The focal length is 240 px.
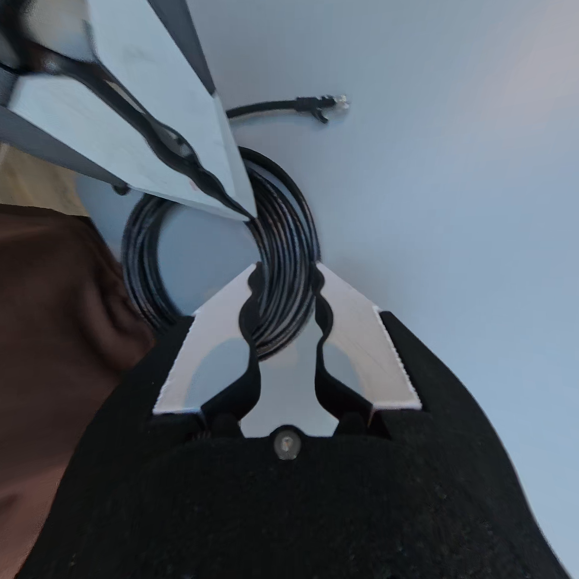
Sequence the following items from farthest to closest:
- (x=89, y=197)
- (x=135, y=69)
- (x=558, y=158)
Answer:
(x=89, y=197) → (x=558, y=158) → (x=135, y=69)

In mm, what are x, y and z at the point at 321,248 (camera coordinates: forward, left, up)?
(207, -27, 35)

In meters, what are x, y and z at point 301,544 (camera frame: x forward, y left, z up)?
(0.039, -0.002, -0.041)

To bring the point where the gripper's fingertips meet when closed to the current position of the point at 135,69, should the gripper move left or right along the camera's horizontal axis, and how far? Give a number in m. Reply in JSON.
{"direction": "left", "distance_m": 0.055}

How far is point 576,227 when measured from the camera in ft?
0.479

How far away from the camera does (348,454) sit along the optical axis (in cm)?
5.0

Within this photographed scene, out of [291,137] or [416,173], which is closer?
[416,173]

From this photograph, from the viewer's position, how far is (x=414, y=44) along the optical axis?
0.162m

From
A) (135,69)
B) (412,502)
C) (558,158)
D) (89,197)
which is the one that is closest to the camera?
(412,502)

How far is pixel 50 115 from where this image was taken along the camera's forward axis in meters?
0.090

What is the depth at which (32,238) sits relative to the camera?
23.9 centimetres

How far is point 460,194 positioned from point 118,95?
0.198m

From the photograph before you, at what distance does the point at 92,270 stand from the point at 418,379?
0.315 m

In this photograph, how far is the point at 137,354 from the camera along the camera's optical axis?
0.833 feet

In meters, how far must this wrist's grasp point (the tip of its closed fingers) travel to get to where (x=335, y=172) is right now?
0.096

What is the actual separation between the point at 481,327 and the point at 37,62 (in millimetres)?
261

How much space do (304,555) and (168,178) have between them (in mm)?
138

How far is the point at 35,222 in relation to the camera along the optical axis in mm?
254

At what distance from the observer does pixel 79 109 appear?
92 millimetres

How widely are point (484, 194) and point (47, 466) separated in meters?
0.365

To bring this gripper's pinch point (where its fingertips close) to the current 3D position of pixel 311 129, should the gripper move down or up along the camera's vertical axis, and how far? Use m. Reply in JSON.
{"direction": "up", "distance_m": 0.115}

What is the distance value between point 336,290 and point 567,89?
0.597 feet

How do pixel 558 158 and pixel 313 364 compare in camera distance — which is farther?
pixel 313 364

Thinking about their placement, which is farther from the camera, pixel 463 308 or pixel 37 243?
pixel 37 243

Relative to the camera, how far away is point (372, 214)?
0.188 meters

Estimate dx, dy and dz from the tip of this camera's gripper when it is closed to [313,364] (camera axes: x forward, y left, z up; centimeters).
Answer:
(7.2, -2.3, -8.4)

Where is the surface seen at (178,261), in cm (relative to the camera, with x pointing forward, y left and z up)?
(26.8, 12.3, 3.0)
